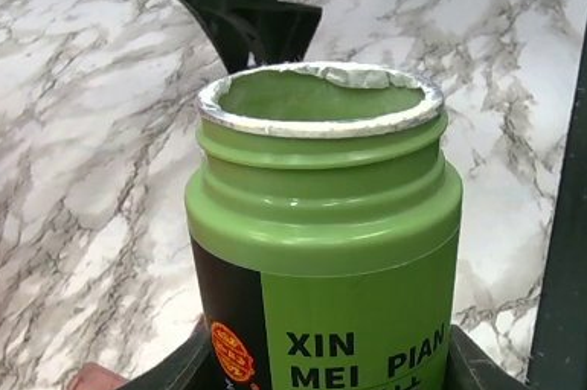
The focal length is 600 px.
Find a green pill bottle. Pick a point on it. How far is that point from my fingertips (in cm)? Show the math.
Where the fingertips would meet: at (336, 341), depth ≈ 14.9 cm
Green pill bottle: at (325, 194), depth ≈ 8.6 cm
Ahead = object depth − fingertip depth = 8.6 − 14.9 = -6.3 cm
Right of the fingertips ≈ 0.1 cm
Down from the fingertips ≈ -2.9 cm
Distance = √(ahead² + right² + down²) = √((-6.3)² + 0.1² + (-2.9)²) = 6.9 cm
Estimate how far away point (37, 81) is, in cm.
57.3
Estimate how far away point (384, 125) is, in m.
0.083
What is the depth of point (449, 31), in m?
0.576
